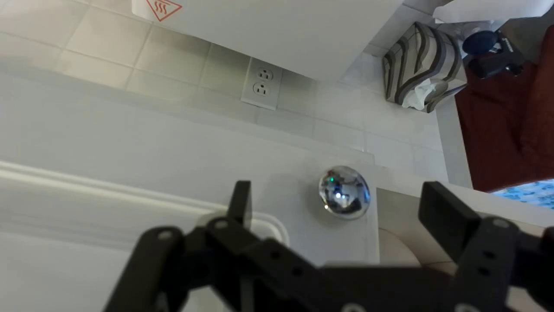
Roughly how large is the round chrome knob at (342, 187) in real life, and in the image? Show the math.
Physical span ≈ 3.2 cm
Endpoints: (334, 167), (355, 218)
Span in the image = √((355 - 334)² + (218 - 167)²) = 55 px
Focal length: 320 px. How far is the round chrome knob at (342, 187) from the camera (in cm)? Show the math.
Distance from the camera = focal length × physical span / span in the image = 320 × 3.2 / 55 = 18.6 cm
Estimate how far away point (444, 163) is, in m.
0.687
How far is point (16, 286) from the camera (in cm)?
13.5
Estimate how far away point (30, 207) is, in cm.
14.8
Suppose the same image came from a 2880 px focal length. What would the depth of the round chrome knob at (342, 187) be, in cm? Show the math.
Distance from the camera = focal length × physical span / span in the image = 2880 × 3.2 / 55 = 167.6 cm
